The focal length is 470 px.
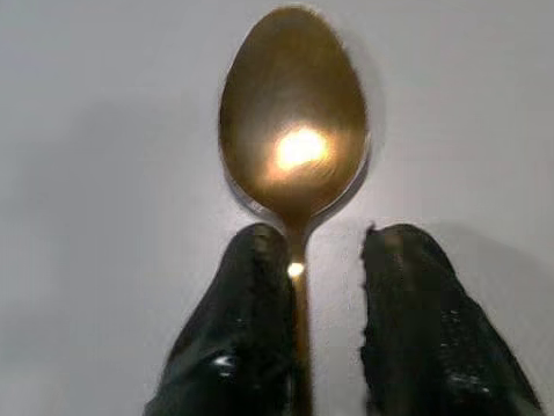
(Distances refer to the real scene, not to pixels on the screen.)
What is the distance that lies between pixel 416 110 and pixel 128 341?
0.307ft

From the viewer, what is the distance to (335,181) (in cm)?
11.2

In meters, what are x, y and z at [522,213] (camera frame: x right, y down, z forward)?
(0.058, 0.001, 0.109)

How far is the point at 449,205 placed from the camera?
0.367ft

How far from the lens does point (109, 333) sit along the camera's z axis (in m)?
0.114

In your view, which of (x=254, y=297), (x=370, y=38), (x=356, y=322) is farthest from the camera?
(x=370, y=38)

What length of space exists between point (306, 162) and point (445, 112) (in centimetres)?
4.1

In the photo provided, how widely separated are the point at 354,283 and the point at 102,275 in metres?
0.063

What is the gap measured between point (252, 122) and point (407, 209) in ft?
0.143

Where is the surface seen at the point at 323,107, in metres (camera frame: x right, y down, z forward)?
(0.012, -0.025, 0.116)

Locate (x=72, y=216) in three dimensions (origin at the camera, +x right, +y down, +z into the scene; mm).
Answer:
(-55, 2, 128)

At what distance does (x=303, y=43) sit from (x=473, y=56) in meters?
0.049

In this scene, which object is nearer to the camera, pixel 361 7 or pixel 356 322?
pixel 356 322

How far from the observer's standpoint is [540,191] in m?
0.110

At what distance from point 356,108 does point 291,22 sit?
29 mm

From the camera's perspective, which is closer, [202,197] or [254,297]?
[254,297]

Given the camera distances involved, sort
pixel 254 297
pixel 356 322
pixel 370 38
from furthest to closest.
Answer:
pixel 370 38, pixel 356 322, pixel 254 297

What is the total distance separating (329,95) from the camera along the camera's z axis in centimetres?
11.7

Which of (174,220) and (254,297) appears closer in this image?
(254,297)

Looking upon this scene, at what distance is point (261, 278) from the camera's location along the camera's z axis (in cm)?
7.8

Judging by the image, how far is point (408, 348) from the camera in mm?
66

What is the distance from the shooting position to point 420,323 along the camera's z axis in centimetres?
6.7

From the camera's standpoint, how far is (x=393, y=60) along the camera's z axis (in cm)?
13.1
